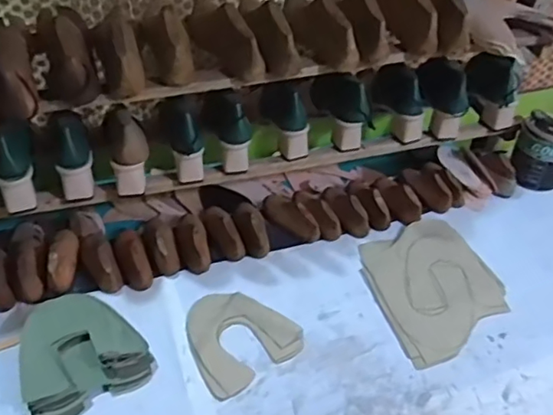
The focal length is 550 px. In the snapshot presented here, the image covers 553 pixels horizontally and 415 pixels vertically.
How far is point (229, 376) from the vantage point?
2.703 ft

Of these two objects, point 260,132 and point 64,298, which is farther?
point 260,132

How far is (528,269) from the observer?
98.8 cm

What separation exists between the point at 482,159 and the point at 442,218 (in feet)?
0.573

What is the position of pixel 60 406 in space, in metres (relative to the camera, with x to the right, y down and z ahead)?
(-0.293, 0.270, 0.753)

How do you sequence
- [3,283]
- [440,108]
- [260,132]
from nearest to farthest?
[3,283] < [440,108] < [260,132]

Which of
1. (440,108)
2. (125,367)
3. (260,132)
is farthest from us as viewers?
(260,132)

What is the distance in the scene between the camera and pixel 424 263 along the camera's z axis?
98.2 cm

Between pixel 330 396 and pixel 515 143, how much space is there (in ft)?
2.221

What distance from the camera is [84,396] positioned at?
0.779 metres

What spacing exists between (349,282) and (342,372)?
0.177m

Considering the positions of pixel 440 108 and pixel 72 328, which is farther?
pixel 440 108

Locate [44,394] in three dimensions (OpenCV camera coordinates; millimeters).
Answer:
(-316, 254, 753)

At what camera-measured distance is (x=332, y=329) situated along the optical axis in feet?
2.925

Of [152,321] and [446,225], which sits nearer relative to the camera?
[152,321]

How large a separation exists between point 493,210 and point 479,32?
35.6 cm

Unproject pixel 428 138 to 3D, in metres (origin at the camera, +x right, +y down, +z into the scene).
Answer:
(0.302, -0.138, 1.101)

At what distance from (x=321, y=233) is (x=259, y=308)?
0.192 m

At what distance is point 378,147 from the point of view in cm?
110.4

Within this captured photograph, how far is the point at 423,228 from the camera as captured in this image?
1051 millimetres

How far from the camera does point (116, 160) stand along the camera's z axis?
35.79 inches

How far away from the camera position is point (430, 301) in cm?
92.9

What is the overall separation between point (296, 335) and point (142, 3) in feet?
2.323
